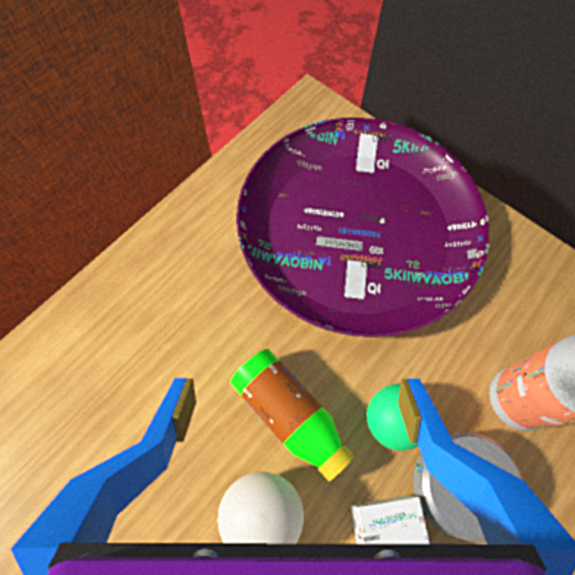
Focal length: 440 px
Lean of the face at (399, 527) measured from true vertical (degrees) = 90
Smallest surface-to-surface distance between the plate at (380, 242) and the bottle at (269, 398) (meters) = 0.04
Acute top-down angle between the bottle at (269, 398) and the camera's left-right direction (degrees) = 48
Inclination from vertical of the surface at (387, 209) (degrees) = 90
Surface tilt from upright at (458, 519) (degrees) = 89
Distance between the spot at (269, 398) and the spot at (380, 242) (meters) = 0.21
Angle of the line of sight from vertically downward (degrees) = 24
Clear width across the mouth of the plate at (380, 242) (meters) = 0.25
